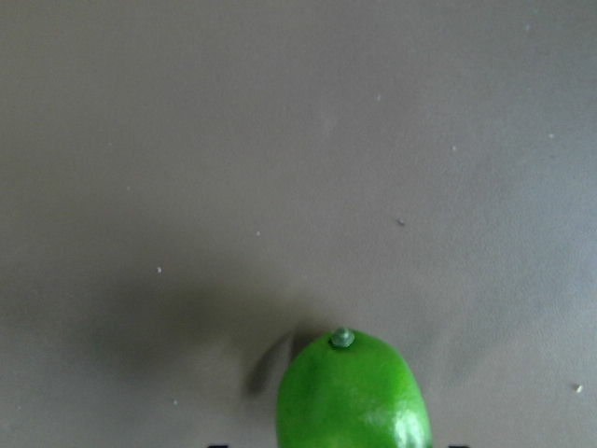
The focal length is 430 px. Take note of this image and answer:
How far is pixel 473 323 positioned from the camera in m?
0.169

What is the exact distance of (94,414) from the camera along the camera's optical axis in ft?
0.582

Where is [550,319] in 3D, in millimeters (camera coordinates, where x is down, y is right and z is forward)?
(38, 99, 169)

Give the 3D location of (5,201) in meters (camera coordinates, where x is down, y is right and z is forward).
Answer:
(-0.008, -0.103, 0.151)

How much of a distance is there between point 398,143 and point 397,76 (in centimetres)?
2.2

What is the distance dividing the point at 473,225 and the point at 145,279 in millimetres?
122

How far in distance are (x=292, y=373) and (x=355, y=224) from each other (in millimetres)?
56

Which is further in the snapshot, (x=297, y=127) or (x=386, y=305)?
(x=386, y=305)

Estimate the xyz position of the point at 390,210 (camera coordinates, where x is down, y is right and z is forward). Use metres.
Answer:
(-0.004, 0.033, 0.155)

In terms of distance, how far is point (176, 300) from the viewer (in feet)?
0.536

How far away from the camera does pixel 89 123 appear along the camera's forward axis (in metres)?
0.144

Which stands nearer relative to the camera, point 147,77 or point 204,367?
point 147,77

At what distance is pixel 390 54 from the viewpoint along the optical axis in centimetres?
14.0

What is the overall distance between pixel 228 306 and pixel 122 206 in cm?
5.3

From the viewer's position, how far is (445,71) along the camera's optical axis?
5.58 inches

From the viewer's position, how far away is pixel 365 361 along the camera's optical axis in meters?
0.134

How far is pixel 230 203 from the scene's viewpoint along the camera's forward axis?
15.3 centimetres

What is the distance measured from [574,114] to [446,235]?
0.059 metres

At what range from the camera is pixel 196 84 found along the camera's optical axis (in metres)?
0.141

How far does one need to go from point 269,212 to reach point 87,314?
0.081 m

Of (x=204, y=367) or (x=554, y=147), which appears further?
(x=204, y=367)
